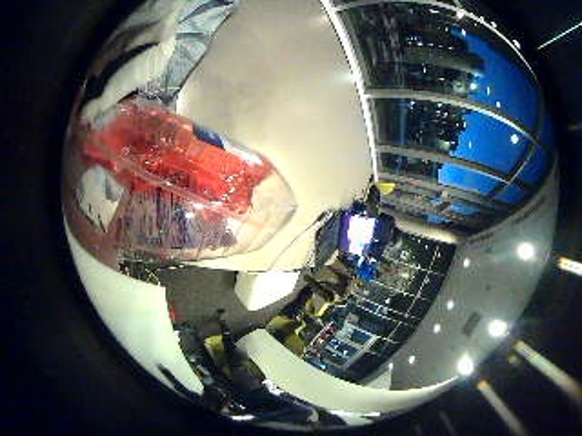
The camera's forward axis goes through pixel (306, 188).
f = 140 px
1. Is pixel (255,253) more in the foreground than pixel (315,284)?
Yes.
2. Pixel (268,251) and pixel (235,82): which of them is farther from the lens?
Pixel (268,251) is the more distant one.
3. Please report the distance between the lens and pixel (399,166).
Approximately 3561 millimetres.
4. Taking depth into account, what's the distance between pixel (306,277) and pixel (268,251)?
Close to 1960 millimetres.
5. How far does the camera sit from pixel (362,175)?
Its depth is about 1065 millimetres.
